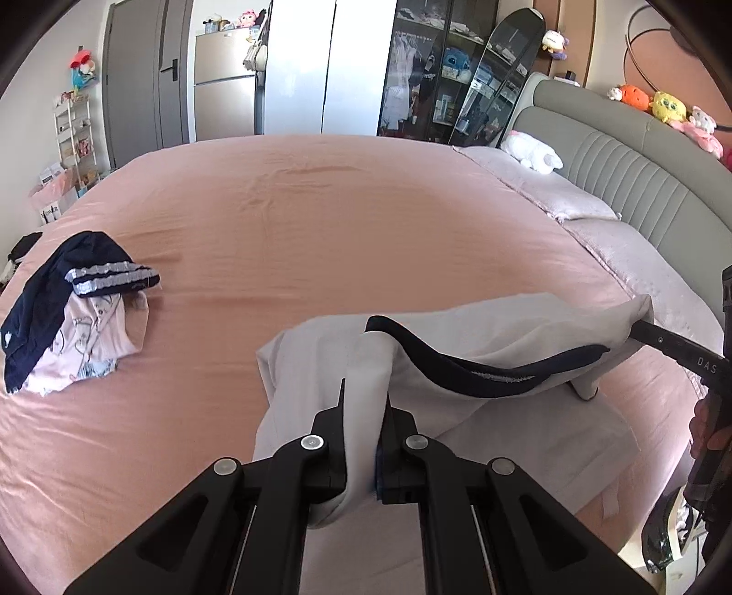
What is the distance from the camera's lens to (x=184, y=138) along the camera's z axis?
1.717m

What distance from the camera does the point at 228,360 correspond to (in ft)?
0.791

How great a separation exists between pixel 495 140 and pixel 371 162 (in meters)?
1.681

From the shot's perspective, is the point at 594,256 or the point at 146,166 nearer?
the point at 594,256

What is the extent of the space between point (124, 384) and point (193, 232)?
0.287m

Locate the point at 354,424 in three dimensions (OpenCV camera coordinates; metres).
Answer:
(-0.002, 0.036, 0.085)

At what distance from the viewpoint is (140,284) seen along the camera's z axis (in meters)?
0.233

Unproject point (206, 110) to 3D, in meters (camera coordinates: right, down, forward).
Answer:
(-1.068, -1.389, 1.339)

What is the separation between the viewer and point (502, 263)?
431 millimetres

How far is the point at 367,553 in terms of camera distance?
142mm

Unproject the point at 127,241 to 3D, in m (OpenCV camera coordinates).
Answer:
(-0.421, -0.128, 0.362)

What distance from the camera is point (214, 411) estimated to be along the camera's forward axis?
0.667 ft

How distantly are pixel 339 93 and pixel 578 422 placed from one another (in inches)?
79.20

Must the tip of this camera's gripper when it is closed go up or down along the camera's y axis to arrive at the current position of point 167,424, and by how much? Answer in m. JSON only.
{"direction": "down", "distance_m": 0.061}

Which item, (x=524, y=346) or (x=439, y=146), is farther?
(x=439, y=146)

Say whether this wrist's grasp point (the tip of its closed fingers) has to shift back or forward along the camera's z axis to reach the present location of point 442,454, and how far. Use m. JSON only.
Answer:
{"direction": "back", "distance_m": 0.059}

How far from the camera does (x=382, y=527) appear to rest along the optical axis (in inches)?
6.22

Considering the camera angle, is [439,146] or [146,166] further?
[439,146]

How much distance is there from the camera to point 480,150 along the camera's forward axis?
102.4 centimetres

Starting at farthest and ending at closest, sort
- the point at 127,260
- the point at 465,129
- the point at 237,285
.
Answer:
the point at 465,129 → the point at 237,285 → the point at 127,260

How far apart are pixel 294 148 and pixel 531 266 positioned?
2.560 ft

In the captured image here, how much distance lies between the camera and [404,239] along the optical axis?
0.439 m

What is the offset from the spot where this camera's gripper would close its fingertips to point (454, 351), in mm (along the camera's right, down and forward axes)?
(65, -7, 57)

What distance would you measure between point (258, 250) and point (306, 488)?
0.362 m

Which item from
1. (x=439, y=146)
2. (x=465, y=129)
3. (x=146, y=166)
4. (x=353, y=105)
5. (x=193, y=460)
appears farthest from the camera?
(x=465, y=129)

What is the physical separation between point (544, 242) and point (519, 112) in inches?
45.80

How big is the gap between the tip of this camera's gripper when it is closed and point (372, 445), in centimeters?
5.0
